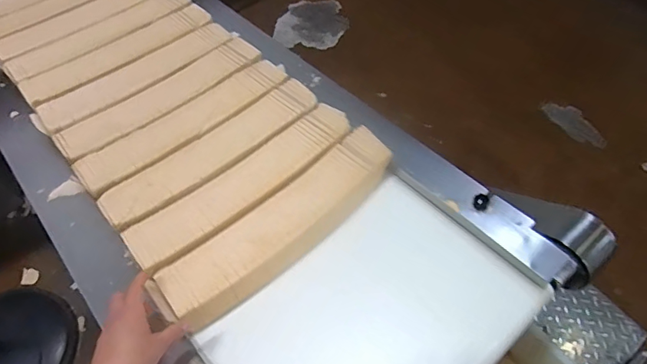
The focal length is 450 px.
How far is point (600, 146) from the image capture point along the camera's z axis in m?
2.07

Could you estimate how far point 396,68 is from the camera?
223.6 centimetres

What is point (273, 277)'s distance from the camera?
643 millimetres

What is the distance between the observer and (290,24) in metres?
2.46

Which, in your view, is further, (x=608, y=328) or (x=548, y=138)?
(x=548, y=138)

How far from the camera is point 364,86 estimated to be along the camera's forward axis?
85.06 inches

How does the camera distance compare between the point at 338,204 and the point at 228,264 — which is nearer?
the point at 228,264

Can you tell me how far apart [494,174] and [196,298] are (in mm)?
1851

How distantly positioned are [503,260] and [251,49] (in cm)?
60.1

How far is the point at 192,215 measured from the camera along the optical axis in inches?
25.92

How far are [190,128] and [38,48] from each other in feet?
1.45

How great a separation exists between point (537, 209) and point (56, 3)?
1.15 metres

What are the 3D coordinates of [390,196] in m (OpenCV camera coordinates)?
(0.107, 0.023, 0.720)

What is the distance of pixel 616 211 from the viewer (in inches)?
76.89

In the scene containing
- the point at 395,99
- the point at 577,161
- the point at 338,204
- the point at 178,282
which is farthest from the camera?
the point at 395,99

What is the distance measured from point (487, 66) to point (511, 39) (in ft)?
0.51

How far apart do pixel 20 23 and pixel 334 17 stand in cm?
171.6

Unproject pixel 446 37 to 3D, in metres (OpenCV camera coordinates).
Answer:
(0.599, -0.702, 2.200)

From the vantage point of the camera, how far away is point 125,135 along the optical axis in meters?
0.76

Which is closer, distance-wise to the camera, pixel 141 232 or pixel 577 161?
pixel 141 232

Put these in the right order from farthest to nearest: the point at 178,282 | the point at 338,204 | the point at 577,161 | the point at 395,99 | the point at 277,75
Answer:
1. the point at 395,99
2. the point at 577,161
3. the point at 277,75
4. the point at 338,204
5. the point at 178,282

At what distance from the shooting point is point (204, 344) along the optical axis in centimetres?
59.0

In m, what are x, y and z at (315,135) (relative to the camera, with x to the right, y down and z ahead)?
(-0.013, -0.076, 0.746)
